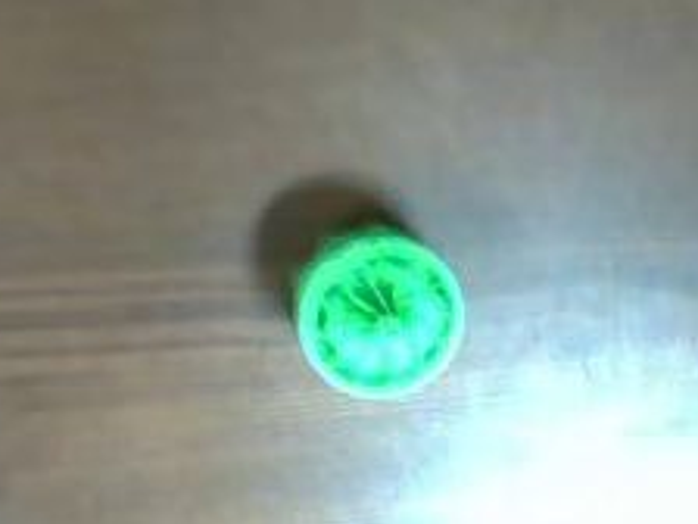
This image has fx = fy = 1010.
Input: How much is the distance from pixel column 637, row 431 to pixel column 148, row 204 (cm)? Round it.
Output: 19
Input: Pixel column 73, row 160 or pixel column 637, row 431, farther from camera?
Output: pixel column 637, row 431
Input: Pixel column 60, row 176: more than 70 centimetres from the lens or not?
Output: No
Input: Based on this photo, what's the distance between pixel column 325, row 101 and pixel column 247, row 282 (cm)? Round it.
Output: 6
